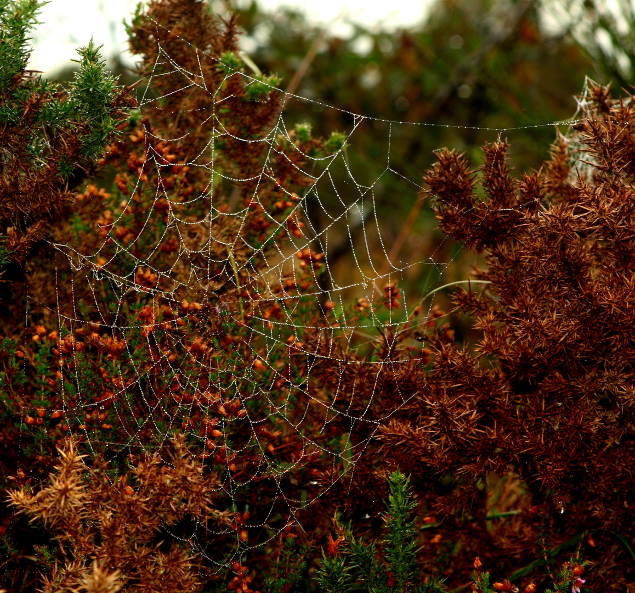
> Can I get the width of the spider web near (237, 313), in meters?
Approximately 0.240 m
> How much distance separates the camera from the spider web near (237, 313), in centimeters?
Approximately 48.0 cm
